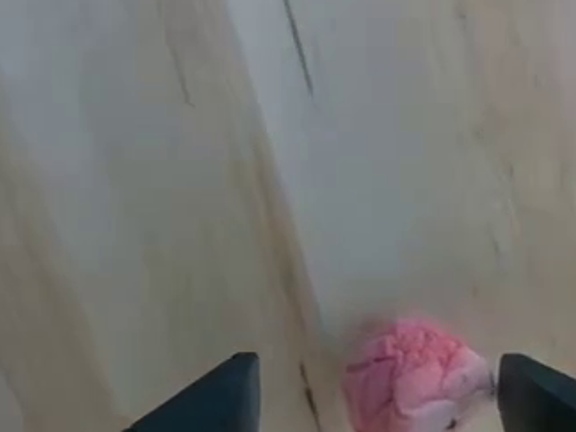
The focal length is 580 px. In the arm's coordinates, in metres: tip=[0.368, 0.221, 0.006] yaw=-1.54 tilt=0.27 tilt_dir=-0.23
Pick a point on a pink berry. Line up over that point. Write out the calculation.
Pink berry: at (409, 393)
Spot straight below the gripper: (396, 376)
Gap right in the picture ≈ 0.002 m
Gap up in the picture ≈ -0.003 m
Picture right, in the arm's axes = (cos(yaw), sin(yaw)) = (cos(-1.54), sin(-1.54)) = (0.031, -1.000)
Picture up, in the arm's axes = (-sin(yaw), cos(yaw)) = (1.000, 0.031)
Move = gap right * picture right + gap up * picture up = 0.002 * (0.031, -1.000) + (-0.003) * (1.000, 0.031) = (-0.003, -0.002) m
Goal = tip + move = (0.368, 0.221) + (-0.003, -0.002) = (0.365, 0.219) m
Distance to move = sqrt((-0.003)^2 + (-0.002)^2) = 0.004 m
Lined up to begin with (within 0.02 m)? 0.004 < 0.02, so yes
